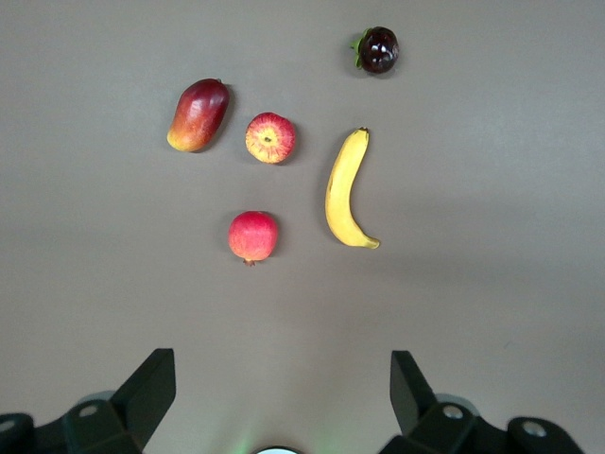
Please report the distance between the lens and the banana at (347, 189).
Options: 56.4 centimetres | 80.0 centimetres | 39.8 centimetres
56.4 centimetres
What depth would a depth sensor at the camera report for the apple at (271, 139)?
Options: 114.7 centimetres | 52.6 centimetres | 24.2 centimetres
52.6 centimetres
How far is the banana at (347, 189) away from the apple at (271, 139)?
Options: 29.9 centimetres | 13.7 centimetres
13.7 centimetres
